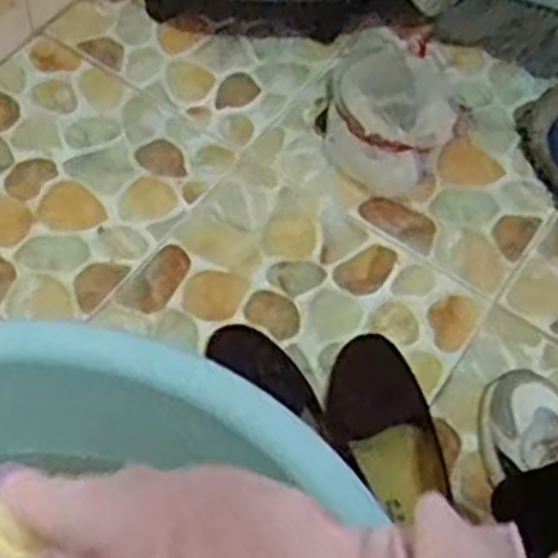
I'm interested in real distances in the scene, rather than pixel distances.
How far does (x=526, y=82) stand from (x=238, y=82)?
318 millimetres

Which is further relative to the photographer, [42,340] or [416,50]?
[416,50]

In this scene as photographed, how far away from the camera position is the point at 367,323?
88.7 cm

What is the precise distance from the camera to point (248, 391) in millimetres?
516

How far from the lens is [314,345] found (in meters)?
0.883

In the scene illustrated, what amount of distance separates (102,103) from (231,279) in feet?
0.849

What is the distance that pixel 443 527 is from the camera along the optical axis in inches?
12.60

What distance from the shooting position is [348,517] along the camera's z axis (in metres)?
0.494

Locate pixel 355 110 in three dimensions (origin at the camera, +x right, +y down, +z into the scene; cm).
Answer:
(7.9, -17.4, 95.0)

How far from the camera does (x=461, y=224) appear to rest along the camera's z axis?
94.8 centimetres

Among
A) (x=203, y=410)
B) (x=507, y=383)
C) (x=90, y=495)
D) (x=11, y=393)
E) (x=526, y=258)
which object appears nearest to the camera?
(x=90, y=495)

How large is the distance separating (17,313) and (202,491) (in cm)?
58.1

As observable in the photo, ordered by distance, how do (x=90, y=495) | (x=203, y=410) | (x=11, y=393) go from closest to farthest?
(x=90, y=495) < (x=203, y=410) < (x=11, y=393)

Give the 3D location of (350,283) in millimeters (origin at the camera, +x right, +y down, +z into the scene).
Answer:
(69, 4, 924)

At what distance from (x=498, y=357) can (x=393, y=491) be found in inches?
6.76

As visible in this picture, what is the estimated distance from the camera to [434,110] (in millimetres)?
938

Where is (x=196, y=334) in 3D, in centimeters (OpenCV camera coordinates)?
(-7.8, 5.1, 87.2)

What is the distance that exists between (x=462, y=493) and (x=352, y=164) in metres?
0.339

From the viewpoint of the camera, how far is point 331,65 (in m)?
1.016

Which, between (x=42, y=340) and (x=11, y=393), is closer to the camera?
(x=42, y=340)

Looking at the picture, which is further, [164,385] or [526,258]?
[526,258]

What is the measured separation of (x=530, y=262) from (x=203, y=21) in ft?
1.480

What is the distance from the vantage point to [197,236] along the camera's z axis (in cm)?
92.9
